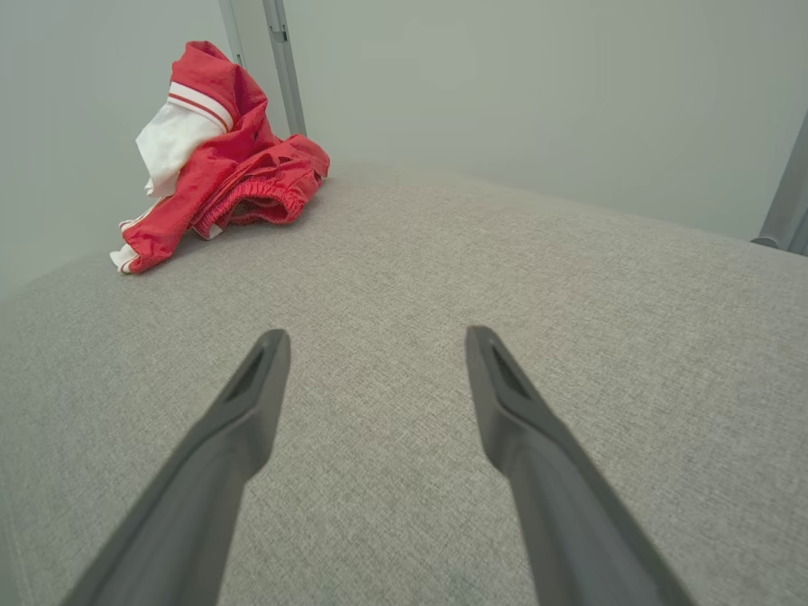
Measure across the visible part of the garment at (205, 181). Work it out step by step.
Actual size: about 20.7 cm
Edges: (140, 272), (265, 98)
Size in pixels = sqrt((265 - 140)^2 + (272 - 98)^2) = 214 px
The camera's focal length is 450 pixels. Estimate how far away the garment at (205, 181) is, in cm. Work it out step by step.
Distance = focal length * actual size / size in pixels = 450 * 20.7 / 214 = 43.5 cm
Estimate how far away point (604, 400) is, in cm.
20.8
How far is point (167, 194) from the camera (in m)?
0.420
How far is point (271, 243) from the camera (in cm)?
39.8
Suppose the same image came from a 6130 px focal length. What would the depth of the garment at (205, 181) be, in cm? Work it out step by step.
Distance = focal length * actual size / size in pixels = 6130 * 20.7 / 214 = 592.9 cm
